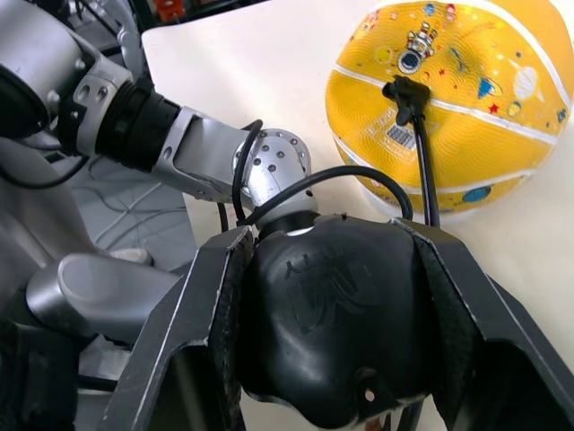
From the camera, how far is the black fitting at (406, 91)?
23.3 cm, roughly.
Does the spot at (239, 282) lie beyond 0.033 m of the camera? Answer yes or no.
Yes
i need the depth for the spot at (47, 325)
Approximately 34.2 cm.
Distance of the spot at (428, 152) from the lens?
21.1 cm, roughly.
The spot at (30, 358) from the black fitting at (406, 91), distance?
~36.1 cm
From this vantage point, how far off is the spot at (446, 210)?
It's 24.9 cm away.
